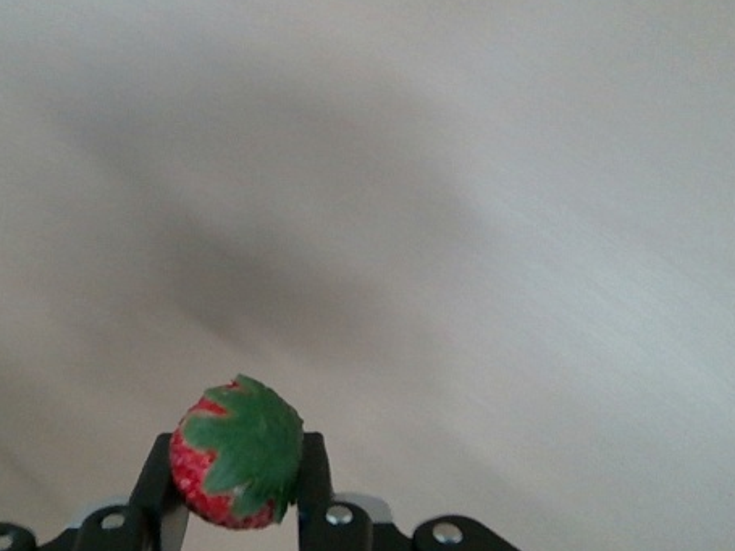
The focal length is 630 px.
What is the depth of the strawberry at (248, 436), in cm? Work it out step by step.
True span ≈ 3.3 cm
Opposite edges: (204, 518), (272, 392)
Apparent span = √((272 - 204)² + (518 - 392)²) = 143 px
Depth = focal length × true span / apparent span = 630 × 3.3 / 143 = 14.5 cm
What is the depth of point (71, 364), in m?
0.26
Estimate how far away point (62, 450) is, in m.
0.26
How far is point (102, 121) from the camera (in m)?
0.24
